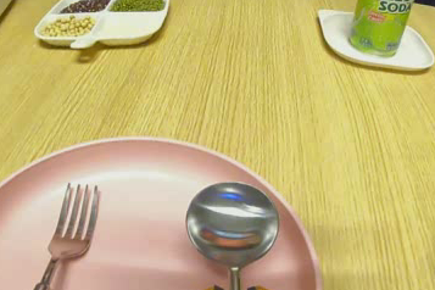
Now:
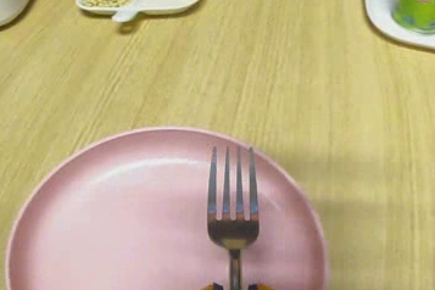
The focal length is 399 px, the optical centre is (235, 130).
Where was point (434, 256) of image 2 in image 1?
[427, 257]
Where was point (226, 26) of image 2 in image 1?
[185, 54]
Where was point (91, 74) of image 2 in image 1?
[48, 98]
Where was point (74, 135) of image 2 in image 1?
[29, 155]
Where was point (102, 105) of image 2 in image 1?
[59, 126]
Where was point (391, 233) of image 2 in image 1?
[378, 238]
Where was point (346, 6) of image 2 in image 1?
[304, 35]
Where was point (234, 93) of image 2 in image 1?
[196, 112]
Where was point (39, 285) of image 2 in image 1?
out of view
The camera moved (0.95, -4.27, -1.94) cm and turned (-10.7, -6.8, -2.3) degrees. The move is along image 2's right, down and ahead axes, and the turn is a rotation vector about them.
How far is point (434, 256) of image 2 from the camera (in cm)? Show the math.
Same point in image 1: (427, 257)
Lens distortion: too large to triangulate
Depth by eye: about 24.4 cm
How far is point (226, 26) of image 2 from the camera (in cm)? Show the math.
Same point in image 1: (185, 54)
Lens distortion: too large to triangulate
Depth by eye: about 41.6 cm
